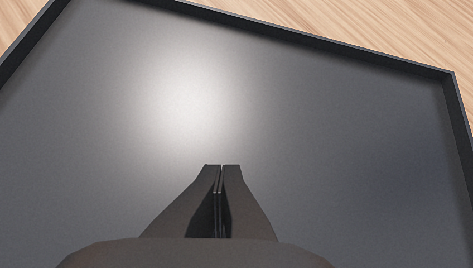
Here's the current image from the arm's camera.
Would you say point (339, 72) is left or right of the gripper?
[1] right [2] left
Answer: 1
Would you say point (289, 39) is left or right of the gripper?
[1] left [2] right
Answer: 2
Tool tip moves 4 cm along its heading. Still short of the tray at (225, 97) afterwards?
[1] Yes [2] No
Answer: 1
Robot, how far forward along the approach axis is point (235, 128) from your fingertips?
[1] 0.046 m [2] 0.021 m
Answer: 1
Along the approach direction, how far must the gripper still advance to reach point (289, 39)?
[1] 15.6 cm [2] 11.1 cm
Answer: 2
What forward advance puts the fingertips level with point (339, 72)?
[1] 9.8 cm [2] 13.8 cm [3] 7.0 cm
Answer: 1
